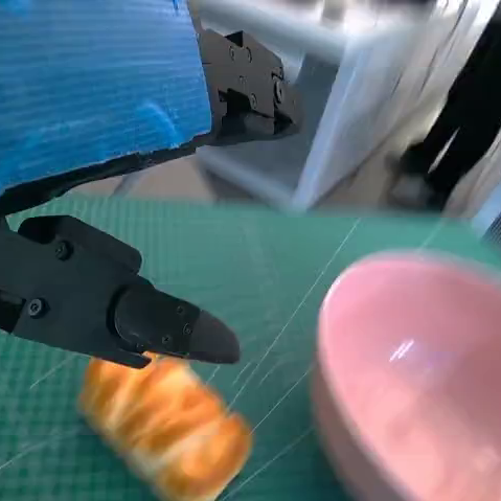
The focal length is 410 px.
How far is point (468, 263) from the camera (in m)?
0.480
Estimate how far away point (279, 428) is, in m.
0.285
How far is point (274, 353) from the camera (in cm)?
33.2
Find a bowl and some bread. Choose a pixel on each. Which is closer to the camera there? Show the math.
Bowl: pixel (443, 377), depth ≈ 31.3 cm
Bread: pixel (162, 428), depth ≈ 23.4 cm
Depths: 23.4 < 31.3
Closer: bread
